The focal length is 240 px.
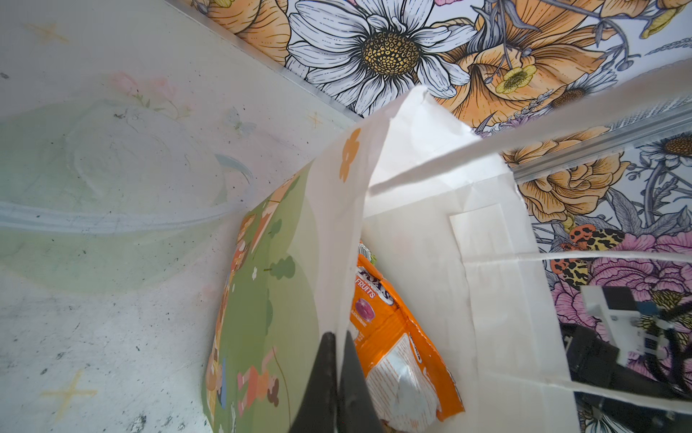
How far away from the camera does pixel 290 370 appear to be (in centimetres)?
11.1

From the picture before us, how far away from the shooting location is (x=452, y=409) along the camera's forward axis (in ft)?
0.575

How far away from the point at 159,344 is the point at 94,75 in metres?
0.277

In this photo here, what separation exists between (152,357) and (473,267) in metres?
0.305

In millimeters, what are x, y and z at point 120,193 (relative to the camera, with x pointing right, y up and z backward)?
(-225, 14, -252)

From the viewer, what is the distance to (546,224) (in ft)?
2.199

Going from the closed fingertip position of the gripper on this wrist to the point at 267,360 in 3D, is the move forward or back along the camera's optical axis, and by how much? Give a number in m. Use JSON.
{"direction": "forward", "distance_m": 0.036}

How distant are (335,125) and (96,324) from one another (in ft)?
1.391

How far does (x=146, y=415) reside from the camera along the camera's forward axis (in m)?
0.222

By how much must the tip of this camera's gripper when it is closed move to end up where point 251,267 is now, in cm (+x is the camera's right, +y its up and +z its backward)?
(-6.4, 0.9, -9.0)

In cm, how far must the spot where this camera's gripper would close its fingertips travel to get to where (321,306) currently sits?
1.6

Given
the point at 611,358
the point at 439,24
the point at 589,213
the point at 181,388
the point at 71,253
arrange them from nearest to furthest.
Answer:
the point at 71,253, the point at 181,388, the point at 611,358, the point at 439,24, the point at 589,213

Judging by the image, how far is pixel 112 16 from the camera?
29.2 cm

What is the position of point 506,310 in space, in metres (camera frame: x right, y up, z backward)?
(0.124, -0.070, -0.178)

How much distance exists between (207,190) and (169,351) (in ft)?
0.549

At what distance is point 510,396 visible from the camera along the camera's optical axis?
16.3 cm

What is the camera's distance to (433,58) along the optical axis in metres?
0.438

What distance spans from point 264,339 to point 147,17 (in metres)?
0.408

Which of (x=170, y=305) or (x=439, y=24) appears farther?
(x=439, y=24)

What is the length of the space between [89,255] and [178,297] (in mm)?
85

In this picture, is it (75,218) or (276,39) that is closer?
(75,218)

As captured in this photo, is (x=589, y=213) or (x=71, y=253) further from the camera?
(x=589, y=213)

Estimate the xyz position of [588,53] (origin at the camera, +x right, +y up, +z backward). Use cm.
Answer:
(43.9, 25.1, -42.2)

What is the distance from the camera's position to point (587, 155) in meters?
0.625

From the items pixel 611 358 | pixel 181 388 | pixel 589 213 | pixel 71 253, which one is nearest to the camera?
pixel 71 253

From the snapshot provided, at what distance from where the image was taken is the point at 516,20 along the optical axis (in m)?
0.380

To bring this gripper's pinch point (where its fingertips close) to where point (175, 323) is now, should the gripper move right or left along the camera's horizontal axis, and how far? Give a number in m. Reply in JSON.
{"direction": "left", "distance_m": 0.167}
